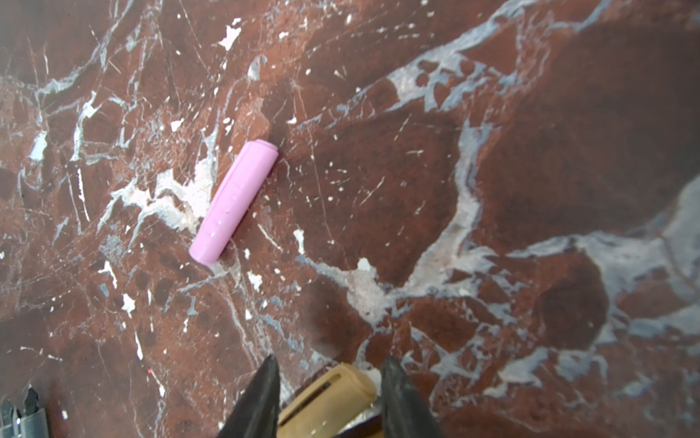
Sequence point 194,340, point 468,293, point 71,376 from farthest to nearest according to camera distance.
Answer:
1. point 71,376
2. point 194,340
3. point 468,293

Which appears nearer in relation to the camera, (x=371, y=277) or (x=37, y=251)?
(x=371, y=277)

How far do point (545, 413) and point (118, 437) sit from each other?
202 mm

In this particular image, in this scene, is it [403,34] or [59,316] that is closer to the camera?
[403,34]

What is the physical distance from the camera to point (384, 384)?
0.291ft

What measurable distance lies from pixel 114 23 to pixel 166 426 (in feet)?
0.699

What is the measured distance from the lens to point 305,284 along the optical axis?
11.7 centimetres

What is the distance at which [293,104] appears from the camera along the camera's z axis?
0.394ft

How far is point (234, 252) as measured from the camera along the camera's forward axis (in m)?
0.126

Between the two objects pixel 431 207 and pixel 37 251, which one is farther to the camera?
pixel 37 251

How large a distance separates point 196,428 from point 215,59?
17.0 cm

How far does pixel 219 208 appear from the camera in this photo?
0.116m

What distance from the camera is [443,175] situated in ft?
0.344

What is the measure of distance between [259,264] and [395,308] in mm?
62

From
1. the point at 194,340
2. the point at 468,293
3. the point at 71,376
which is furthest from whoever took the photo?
the point at 71,376

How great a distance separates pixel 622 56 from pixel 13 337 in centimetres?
34.4

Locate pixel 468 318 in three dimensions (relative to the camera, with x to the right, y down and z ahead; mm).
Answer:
(41, 33, 102)

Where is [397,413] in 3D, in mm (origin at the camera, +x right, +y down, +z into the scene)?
(12, 47, 74)

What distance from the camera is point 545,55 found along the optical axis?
9.8 centimetres

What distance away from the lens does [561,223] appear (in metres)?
0.096

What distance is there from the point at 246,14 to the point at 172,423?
19.3 centimetres

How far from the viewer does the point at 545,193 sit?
9.7 centimetres

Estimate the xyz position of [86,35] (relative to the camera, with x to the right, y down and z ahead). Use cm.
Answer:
(-16.5, -10.7, 15.5)
